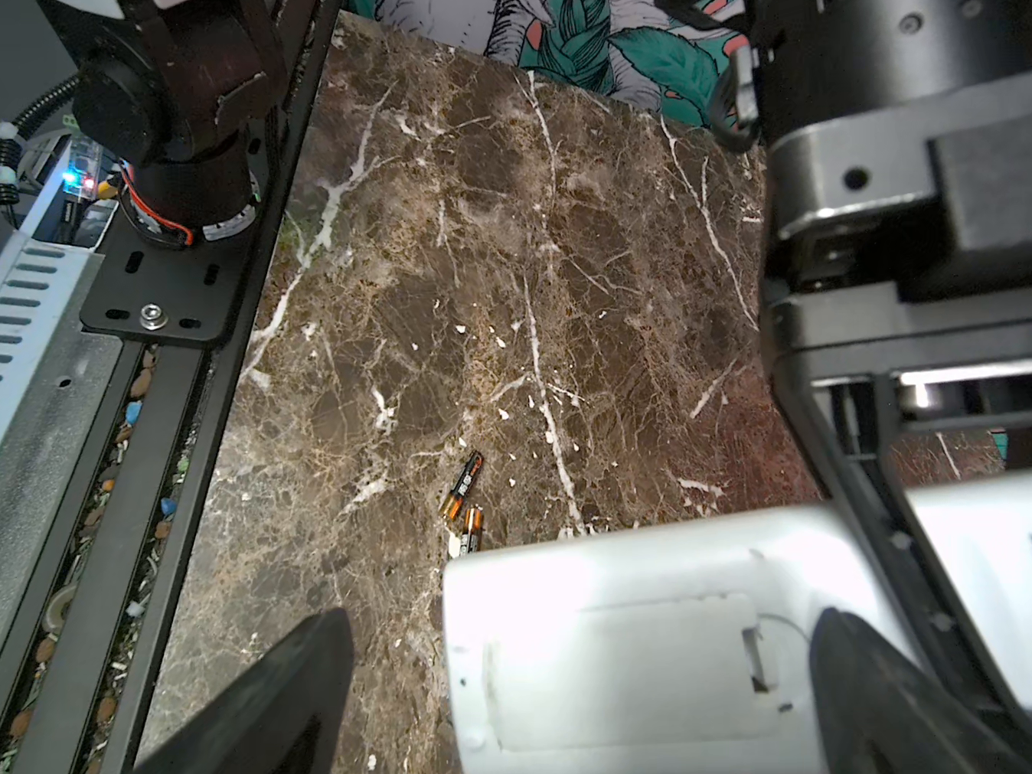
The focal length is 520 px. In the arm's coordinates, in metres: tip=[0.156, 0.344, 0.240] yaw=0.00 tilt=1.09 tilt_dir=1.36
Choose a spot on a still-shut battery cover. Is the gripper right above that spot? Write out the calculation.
Still-shut battery cover: at (615, 669)
Going straight down, the gripper lands at: (535, 653)
Error right in the picture ≈ 0.014 m
Error up in the picture ≈ -0.003 m
Picture right, in the arm's axes = (cos(yaw), sin(yaw)) = (cos(0.00), sin(0.00)) = (1.000, 0.000)
Picture up, in the arm's axes = (-sin(yaw), cos(yaw)) = (0.000, 1.000)
Move = error right × picture right + error up × picture up = 0.014 × (1.000, 0.000) + (-0.003) × (0.000, 1.000) = (0.014, -0.003) m
Goal = tip + move = (0.156, 0.344) + (0.014, -0.003) = (0.170, 0.341) m
Distance to move = √(0.014² + (-0.003)²) = 0.014 m
Lined up (within 0.02 m)? 0.014 < 0.02, so yes
